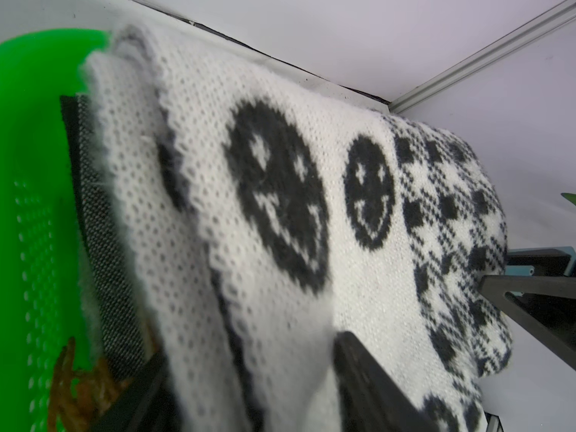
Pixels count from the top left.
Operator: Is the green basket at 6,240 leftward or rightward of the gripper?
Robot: Left
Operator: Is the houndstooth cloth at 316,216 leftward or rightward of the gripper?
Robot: Right
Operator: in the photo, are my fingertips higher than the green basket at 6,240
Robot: No
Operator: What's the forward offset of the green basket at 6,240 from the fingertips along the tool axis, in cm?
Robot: 2 centimeters
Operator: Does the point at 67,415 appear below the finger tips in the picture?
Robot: Yes
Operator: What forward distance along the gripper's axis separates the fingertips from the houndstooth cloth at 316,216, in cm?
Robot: 2 centimeters
